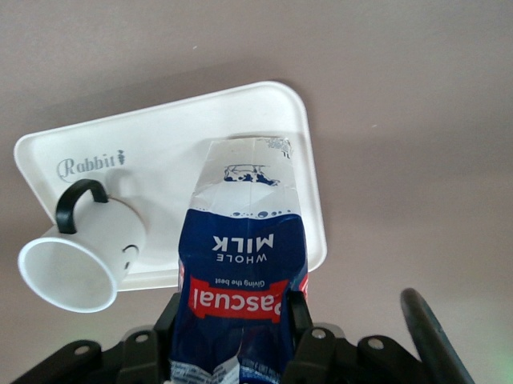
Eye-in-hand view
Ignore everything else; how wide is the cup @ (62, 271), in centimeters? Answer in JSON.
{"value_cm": 8.0}
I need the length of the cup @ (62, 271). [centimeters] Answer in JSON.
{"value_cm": 12.2}
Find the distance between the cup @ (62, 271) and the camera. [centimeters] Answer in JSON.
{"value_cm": 32.2}
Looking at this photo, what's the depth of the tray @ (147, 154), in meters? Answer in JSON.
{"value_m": 0.314}
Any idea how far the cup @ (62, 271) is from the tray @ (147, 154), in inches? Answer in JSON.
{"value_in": 6.0}
